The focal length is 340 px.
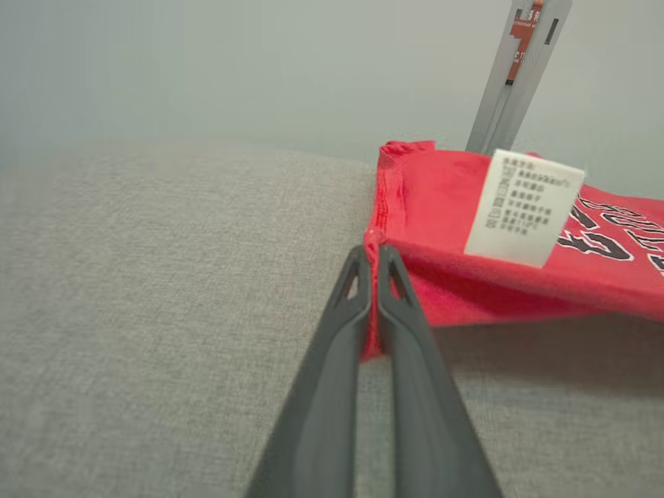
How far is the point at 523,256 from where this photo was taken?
10.3 cm

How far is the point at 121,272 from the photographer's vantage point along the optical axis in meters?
0.19

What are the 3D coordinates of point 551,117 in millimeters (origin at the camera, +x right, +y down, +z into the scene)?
(375, -226, 533)

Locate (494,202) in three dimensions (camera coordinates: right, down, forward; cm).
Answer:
(5.0, -1.4, 9.8)

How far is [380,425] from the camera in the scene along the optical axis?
0.14m

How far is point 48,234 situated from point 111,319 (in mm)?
94

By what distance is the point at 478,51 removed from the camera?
49.9 centimetres

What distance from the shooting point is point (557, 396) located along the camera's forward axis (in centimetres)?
14.6

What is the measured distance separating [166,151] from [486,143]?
0.52 m

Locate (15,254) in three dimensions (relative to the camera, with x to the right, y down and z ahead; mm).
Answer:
(-181, 3, 204)

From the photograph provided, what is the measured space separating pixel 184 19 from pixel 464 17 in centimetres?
43.1

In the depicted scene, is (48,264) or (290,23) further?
(290,23)

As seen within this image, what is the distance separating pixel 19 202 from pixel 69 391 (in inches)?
6.95

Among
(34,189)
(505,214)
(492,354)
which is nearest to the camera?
(505,214)

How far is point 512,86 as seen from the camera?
0.52 metres

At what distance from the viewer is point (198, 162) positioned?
0.30m

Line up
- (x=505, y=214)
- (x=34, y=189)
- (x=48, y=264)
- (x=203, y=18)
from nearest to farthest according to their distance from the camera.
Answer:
(x=505, y=214) → (x=48, y=264) → (x=34, y=189) → (x=203, y=18)

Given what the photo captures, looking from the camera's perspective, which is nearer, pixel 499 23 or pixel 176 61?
pixel 499 23

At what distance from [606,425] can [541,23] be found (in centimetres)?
55.6

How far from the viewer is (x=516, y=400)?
0.475 ft

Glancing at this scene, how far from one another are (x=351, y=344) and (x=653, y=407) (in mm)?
172

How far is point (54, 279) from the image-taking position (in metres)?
0.19

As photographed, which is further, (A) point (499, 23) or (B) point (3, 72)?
(B) point (3, 72)
